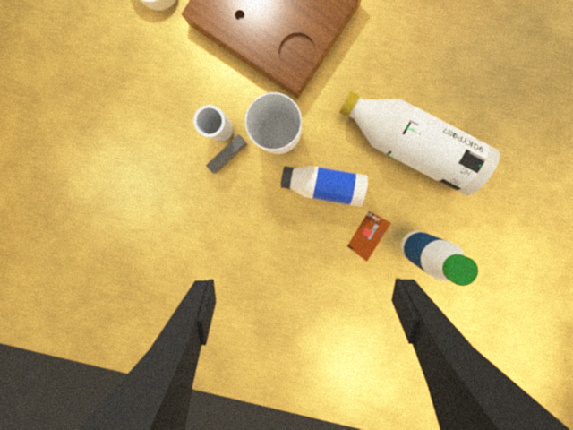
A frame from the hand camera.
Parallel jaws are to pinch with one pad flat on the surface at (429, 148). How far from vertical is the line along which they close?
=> Roughly 18 deg.
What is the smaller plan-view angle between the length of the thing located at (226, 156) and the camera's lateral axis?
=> Roughly 42 deg.
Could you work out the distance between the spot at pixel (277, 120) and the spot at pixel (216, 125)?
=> Roughly 0.085 m.
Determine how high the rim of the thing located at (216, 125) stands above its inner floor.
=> Roughly 0.056 m.
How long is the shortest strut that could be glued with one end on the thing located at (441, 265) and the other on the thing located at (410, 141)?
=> Roughly 0.065 m.
